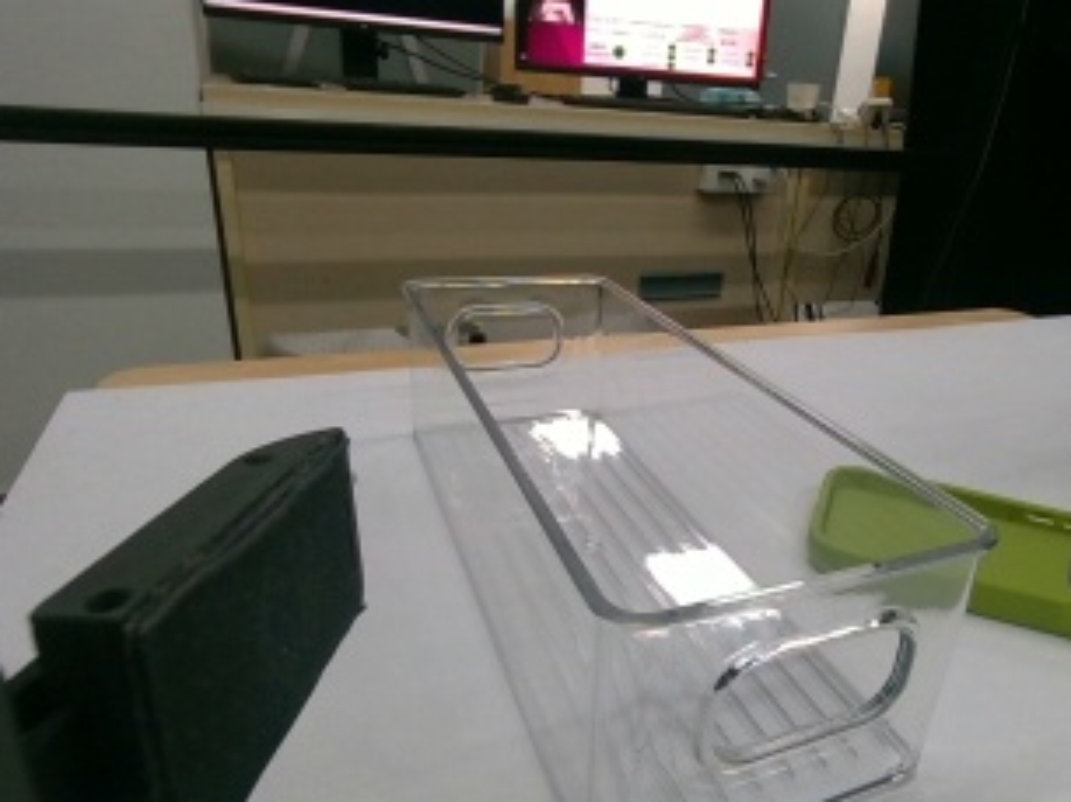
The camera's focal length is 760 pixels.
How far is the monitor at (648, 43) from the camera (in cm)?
190.0
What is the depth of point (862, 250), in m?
1.920
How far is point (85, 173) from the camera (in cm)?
117.3
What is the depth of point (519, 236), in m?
1.550
